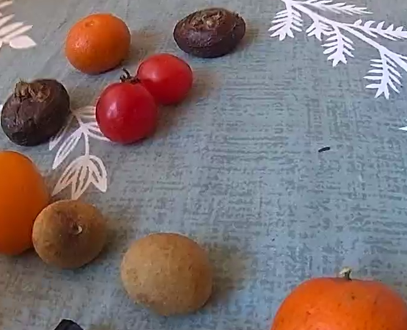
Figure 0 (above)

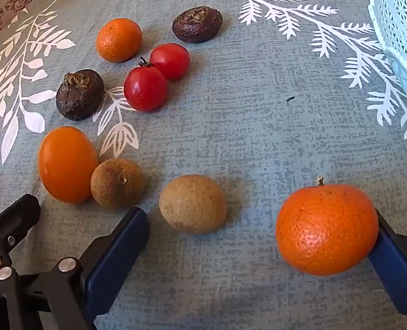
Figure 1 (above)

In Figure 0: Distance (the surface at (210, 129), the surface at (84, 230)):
0.076 metres.
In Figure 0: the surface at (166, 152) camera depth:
0.168 metres.
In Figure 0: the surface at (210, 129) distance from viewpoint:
0.174 metres.
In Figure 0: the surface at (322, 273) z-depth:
0.119 metres.
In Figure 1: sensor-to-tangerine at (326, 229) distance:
0.075 metres.
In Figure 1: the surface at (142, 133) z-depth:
0.155 metres.
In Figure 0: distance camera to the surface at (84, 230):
0.127 metres.
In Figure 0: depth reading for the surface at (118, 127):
0.167 metres.
